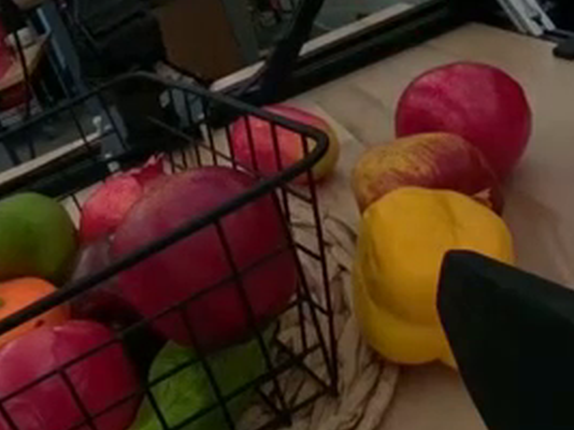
**How far is the point at [130, 13] from where the picture was taken?**
about 26.7 inches

**How far is the point at [383, 314] from where the picture was taken?**
about 13.1 inches

**How far is the point at [544, 147] from where the picture was taken?**
about 19.9 inches

**How far is the point at [248, 351] from where the picture was taken?**
about 13.2 inches

**How far is the point at [203, 274] from where the picture was taken?**
about 11.3 inches

**How far is the point at [357, 400] from where the picture was taken?**
about 13.2 inches

**Depth reading at the point at [196, 177]?**
about 12.0 inches

**What's the as-the-crow-flies distance from the point at [544, 147] to the point at [248, 351]?**
about 10.8 inches

